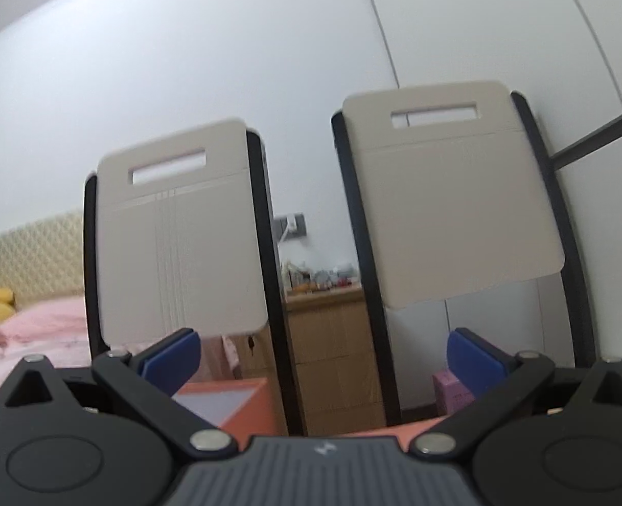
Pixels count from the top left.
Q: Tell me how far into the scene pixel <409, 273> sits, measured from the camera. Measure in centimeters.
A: 50.8 centimeters
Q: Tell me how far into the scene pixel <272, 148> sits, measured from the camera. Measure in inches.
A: 57.5 inches
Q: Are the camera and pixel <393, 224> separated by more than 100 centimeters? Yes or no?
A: no
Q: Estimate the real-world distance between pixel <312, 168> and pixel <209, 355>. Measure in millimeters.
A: 791 millimeters
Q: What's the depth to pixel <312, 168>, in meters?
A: 1.446 meters
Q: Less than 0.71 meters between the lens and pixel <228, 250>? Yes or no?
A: yes
